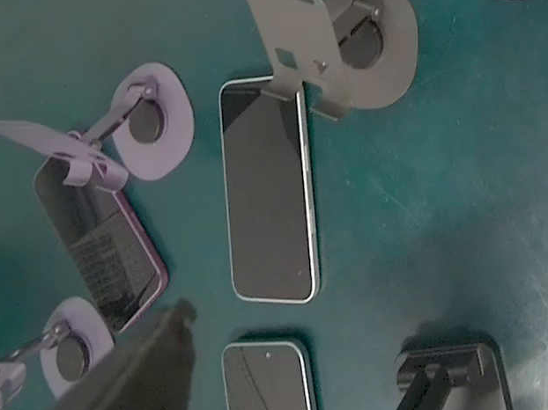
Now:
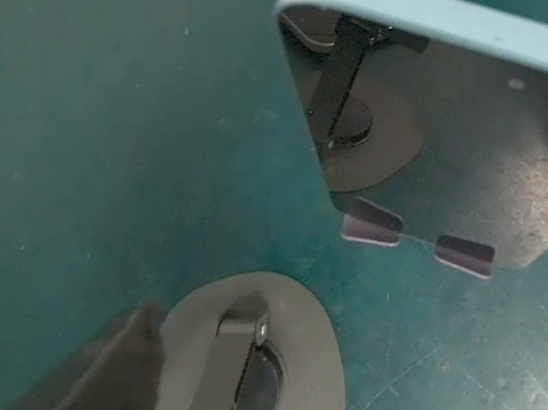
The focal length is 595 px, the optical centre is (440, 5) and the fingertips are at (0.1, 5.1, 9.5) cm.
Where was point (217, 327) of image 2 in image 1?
[352, 2]
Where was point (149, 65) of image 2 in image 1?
out of view
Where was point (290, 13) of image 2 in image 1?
out of view
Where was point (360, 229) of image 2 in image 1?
out of view
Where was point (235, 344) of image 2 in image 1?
[357, 13]
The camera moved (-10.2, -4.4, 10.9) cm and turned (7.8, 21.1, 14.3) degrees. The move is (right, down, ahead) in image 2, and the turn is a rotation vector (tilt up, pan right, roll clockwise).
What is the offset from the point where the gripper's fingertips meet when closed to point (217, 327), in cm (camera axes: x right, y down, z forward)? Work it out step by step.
In image 1: (352, 2)
Lens distortion: small, but non-square pixels can throw off triangulation
Estimated depth ≈ 25.6 cm
Right of the camera ≈ -9.7 cm
Down from the camera ≈ 13.0 cm
From the fingertips = (right, down, depth) - fingertips = (-9.7, 13.0, 25.6) - (0.1, 5.1, 9.5) = (-9.8, 7.9, 16.1) cm
Would the fingertips close on that exact spot? no
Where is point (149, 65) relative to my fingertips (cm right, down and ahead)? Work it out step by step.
In image 1: out of view, so can't triangulate
Estimated depth ≈ 28.3 cm
Right of the camera ≈ -14.0 cm
Down from the camera ≈ 2.7 cm
From the fingertips = (right, down, depth) - fingertips = (-14.0, 2.7, 28.3) - (0.1, 5.1, 9.5) = (-14.1, -2.4, 18.8) cm
Would the fingertips close on that exact spot? no
